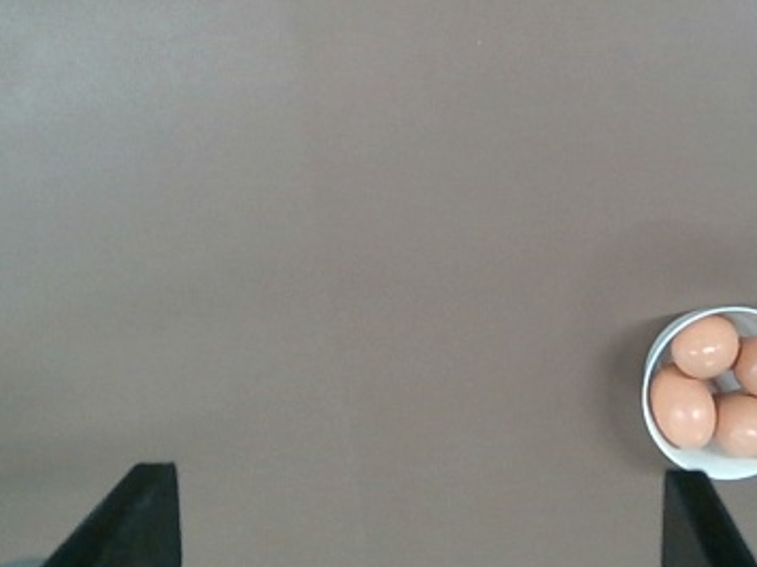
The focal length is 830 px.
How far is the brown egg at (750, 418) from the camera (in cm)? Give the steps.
Physical size ≈ 3.8 cm
Opposite edges: (750, 397), (750, 457)
Apparent size = 457 - 397 = 60 px
Distance from the camera = focal length * physical size / apparent size = 830 * 3.8 / 60 = 52.6 cm
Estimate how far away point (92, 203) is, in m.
0.566
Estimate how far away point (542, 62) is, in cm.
56.6
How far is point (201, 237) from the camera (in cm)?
57.1
